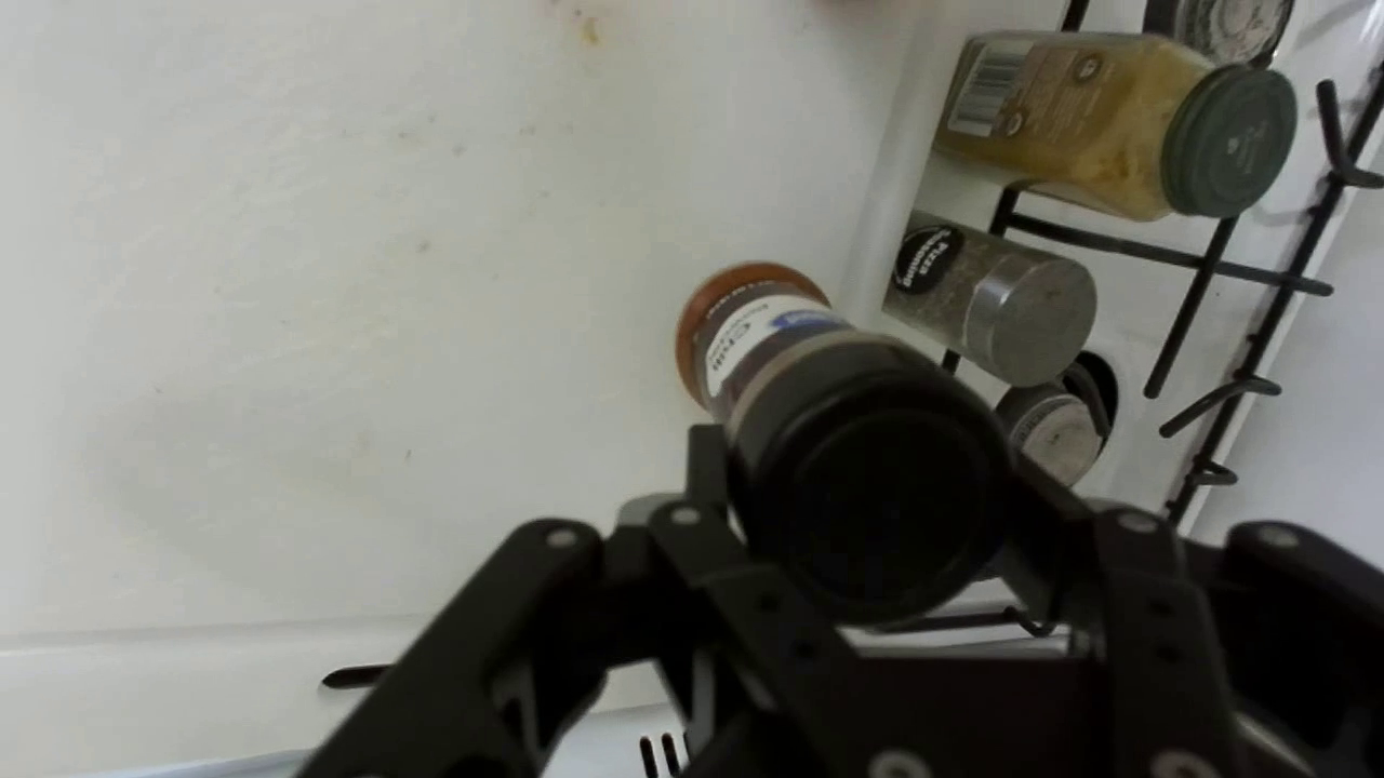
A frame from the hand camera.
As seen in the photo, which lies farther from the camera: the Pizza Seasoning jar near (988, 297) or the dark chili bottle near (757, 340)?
Pizza Seasoning jar
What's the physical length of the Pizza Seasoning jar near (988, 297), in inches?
2.7
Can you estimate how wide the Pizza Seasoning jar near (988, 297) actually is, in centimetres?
4.3
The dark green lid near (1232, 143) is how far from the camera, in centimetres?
22.9
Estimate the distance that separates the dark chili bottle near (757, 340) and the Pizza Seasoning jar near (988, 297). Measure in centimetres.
11.6
